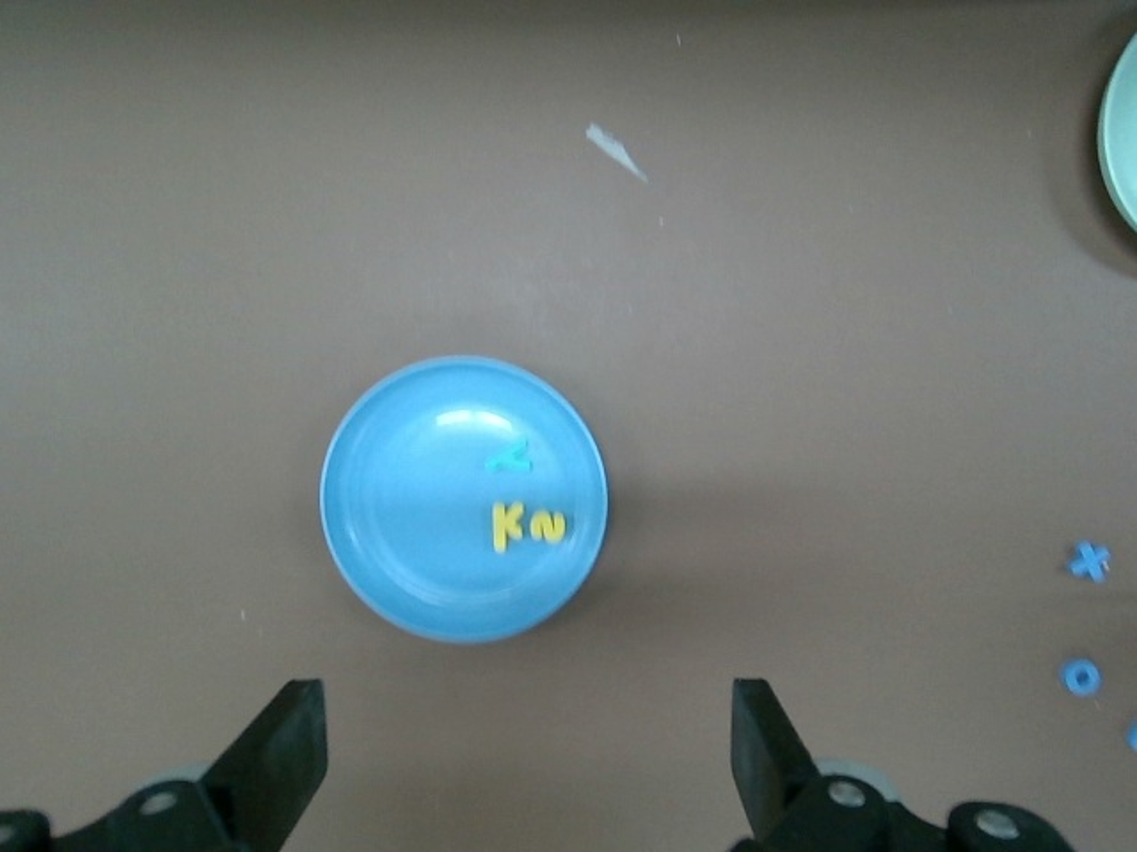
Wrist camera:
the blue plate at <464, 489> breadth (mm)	197
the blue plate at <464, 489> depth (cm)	49.2
